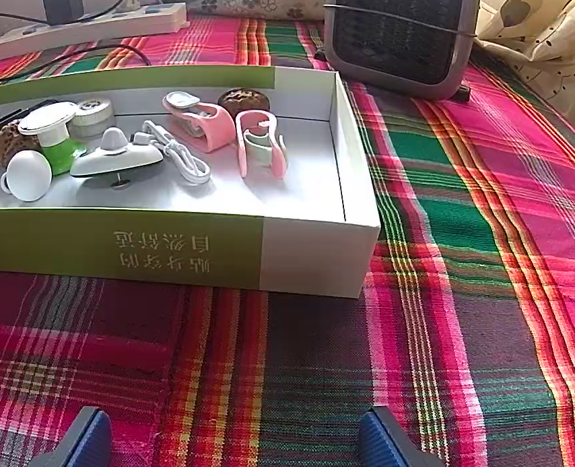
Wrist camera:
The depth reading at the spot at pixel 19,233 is 13.3 cm.
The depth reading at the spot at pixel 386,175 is 22.5 cm.
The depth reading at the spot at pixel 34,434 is 10.1 cm.
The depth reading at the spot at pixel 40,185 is 17.9 cm.
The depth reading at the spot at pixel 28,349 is 12.4 cm.
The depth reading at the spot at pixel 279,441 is 11.2 cm.
